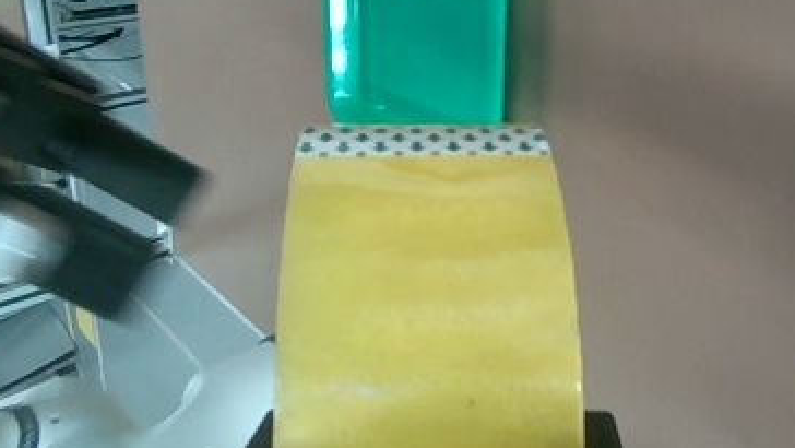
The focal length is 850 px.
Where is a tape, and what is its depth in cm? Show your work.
Location: (431, 366)
Edges: (278, 398), (579, 398)
Apparent size = 579 − 278 = 301 px
True size ≈ 5.4 cm
Distance = focal length × true size / apparent size = 850 × 5.4 / 301 = 15.2 cm
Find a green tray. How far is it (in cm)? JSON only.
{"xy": [416, 53], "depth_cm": 82.0}
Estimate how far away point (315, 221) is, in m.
0.167
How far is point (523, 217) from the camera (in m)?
0.171
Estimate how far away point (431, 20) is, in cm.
79.2
